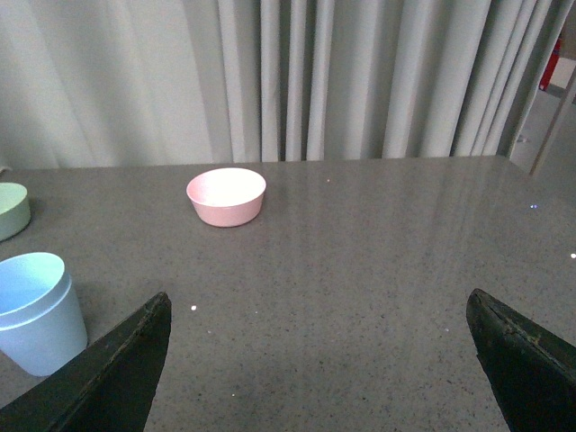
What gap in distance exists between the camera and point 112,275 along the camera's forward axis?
1.476 ft

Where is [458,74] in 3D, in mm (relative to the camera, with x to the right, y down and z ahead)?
(303, -260, 632)

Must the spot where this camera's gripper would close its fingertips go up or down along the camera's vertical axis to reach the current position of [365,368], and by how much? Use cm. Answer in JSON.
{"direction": "down", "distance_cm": 11.7}

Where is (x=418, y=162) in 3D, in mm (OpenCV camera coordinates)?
(268, -119, 738)

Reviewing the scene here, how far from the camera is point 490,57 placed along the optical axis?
0.613 metres

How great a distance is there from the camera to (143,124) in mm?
693

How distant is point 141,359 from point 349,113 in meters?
0.680

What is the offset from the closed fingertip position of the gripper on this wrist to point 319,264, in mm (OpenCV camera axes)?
(32, 34, 362)

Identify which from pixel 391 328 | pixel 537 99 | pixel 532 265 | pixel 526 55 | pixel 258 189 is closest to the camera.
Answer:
pixel 391 328

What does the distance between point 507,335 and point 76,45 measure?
73.7cm

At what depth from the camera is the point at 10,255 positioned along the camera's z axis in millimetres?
487

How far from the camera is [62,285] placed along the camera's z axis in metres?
0.313

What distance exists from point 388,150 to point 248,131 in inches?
11.40

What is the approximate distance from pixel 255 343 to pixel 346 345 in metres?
0.092

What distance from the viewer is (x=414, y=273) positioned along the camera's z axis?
0.447m

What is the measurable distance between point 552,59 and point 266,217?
59.5 cm

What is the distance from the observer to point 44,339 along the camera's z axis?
12.08 inches

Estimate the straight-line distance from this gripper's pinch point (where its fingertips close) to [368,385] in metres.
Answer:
0.262

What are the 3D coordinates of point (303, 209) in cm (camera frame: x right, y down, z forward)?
(2.5, -1.8, 58.0)

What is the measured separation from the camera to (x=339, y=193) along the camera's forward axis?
0.628 meters

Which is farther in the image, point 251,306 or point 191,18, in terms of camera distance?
point 191,18

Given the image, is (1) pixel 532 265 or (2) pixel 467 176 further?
(2) pixel 467 176

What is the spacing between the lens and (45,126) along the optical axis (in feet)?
2.240

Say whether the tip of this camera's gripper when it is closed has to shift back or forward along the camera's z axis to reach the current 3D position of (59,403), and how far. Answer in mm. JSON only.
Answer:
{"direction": "back", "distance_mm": 40}

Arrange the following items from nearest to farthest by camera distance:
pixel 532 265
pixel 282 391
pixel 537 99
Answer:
1. pixel 282 391
2. pixel 532 265
3. pixel 537 99

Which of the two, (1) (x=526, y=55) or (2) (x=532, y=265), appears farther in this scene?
(1) (x=526, y=55)

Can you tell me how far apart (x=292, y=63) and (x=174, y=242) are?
36.3 centimetres
